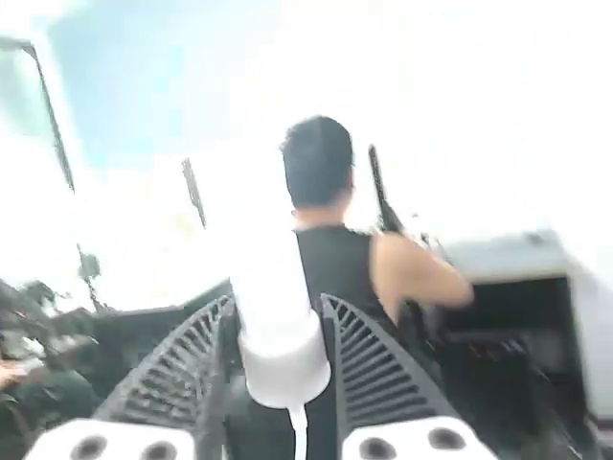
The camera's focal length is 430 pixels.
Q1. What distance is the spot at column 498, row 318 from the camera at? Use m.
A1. 1.65

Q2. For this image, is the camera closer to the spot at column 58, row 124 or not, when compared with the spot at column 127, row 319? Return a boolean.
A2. false

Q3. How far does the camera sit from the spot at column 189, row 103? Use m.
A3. 2.47

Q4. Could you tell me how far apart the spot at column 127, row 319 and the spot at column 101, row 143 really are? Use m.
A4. 1.24

